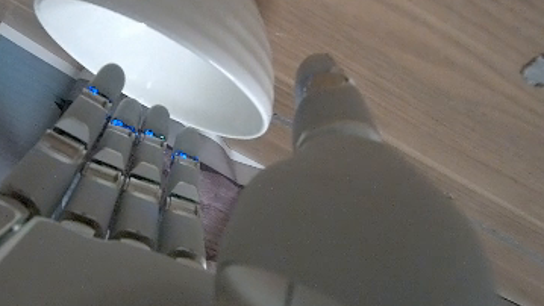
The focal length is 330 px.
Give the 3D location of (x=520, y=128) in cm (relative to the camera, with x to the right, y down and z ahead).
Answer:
(13.4, -1.3, 23.6)

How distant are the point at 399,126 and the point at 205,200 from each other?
33.2 cm

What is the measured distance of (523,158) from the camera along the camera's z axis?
0.882 ft

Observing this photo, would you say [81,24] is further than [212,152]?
No

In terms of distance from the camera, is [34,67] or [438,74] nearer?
[438,74]

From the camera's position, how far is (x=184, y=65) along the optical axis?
21.5 cm

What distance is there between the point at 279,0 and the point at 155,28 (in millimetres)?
94

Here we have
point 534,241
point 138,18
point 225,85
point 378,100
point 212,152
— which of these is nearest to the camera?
point 138,18

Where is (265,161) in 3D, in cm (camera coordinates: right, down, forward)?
(-1.6, 1.3, 57.5)

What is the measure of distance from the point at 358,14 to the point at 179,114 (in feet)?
0.41

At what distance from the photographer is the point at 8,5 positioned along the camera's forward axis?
350mm

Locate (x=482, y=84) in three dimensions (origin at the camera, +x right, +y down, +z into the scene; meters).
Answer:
(0.103, -0.033, 0.209)

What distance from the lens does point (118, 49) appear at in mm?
200

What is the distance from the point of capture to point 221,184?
1.857ft

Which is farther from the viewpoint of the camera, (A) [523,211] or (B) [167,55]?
(A) [523,211]

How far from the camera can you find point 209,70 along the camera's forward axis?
21.2 centimetres

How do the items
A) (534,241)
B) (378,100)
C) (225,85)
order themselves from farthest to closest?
1. (534,241)
2. (378,100)
3. (225,85)

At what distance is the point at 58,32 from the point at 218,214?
17.30 inches

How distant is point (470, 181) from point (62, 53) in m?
0.51

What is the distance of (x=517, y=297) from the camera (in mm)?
793

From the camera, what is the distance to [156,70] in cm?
21.8

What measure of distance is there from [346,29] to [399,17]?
0.089 feet

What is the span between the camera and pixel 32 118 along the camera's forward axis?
0.45 metres
